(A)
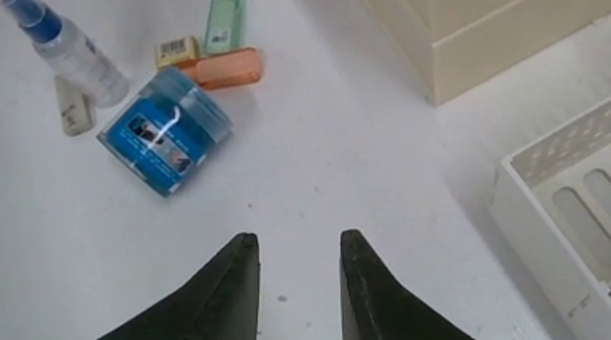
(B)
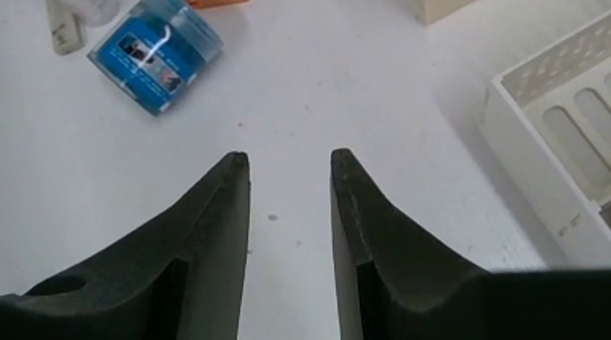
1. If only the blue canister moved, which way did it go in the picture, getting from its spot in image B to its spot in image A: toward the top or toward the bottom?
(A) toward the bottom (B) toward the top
A
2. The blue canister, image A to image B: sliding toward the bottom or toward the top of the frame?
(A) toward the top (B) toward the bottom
A
